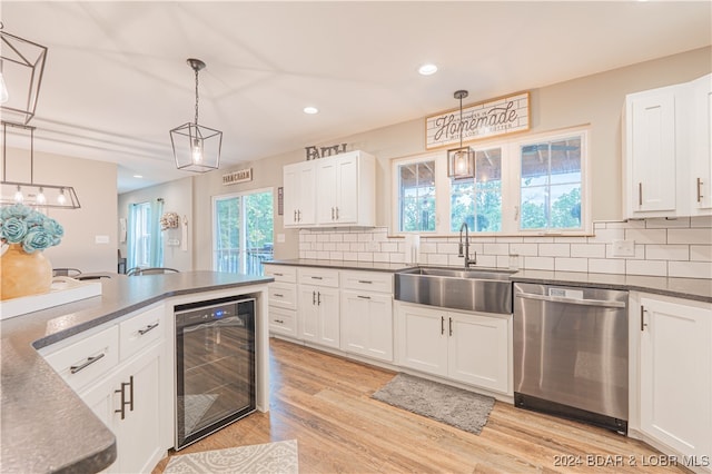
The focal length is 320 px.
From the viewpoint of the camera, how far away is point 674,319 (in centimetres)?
170

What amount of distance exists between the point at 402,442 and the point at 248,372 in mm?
1098

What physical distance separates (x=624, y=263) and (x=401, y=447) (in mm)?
2116

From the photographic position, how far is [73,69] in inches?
94.4

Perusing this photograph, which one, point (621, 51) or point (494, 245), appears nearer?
point (621, 51)

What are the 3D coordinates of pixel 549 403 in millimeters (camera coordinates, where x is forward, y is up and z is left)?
(2180, -1140, -1323)

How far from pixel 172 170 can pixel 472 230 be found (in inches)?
210

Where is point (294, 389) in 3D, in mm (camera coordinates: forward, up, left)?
(2584, -1243, 502)

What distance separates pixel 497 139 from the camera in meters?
2.95

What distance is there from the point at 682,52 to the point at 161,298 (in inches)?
147

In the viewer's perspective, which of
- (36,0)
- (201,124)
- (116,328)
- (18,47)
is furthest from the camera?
(201,124)

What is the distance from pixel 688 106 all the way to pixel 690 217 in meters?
0.74

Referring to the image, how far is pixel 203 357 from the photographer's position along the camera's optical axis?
191cm

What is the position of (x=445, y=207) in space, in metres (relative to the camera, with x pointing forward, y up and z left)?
(3.29, 0.30, -0.93)

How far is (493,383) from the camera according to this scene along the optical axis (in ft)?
7.80

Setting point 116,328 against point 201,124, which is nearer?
point 116,328

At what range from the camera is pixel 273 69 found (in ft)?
8.00

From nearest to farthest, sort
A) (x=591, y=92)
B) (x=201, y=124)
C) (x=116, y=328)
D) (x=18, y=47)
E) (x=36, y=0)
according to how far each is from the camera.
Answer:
(x=116, y=328), (x=36, y=0), (x=18, y=47), (x=591, y=92), (x=201, y=124)

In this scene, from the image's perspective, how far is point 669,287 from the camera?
1.79 m

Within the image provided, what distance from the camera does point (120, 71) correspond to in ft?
8.00

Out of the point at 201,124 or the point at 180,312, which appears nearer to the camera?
the point at 180,312

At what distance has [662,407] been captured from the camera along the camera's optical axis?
68.8 inches

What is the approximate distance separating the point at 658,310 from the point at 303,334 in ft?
9.69
